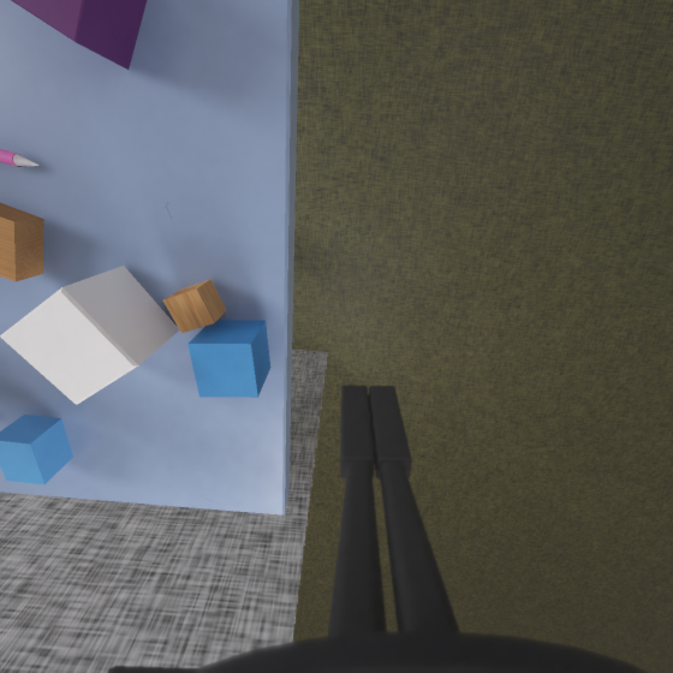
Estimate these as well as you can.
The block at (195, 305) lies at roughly 204 millimetres from the camera.
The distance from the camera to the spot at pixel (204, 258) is 215 millimetres.
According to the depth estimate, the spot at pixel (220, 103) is 179 millimetres from the camera.
